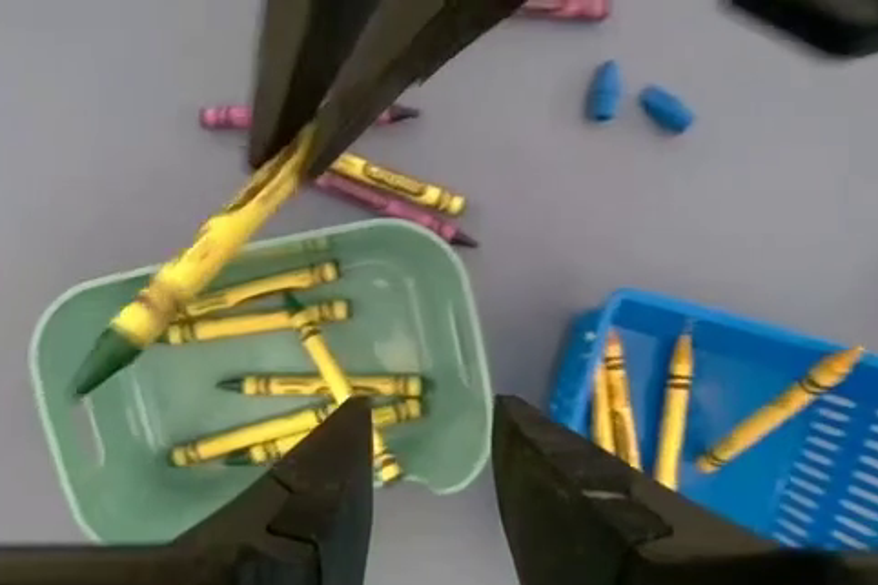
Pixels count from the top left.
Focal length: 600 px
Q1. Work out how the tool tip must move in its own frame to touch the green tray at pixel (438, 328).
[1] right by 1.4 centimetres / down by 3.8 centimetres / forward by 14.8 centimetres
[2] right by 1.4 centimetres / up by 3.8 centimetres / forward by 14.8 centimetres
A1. 1

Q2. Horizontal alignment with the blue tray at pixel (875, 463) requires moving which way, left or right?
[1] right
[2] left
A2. 1

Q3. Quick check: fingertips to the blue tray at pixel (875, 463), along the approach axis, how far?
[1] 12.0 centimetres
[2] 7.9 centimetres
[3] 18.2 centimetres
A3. 1

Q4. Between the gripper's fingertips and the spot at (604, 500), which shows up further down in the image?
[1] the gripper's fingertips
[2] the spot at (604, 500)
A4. 2

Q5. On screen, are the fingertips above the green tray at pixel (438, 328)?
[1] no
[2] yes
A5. 1

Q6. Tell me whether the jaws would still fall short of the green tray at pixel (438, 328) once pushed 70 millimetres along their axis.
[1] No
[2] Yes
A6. 2

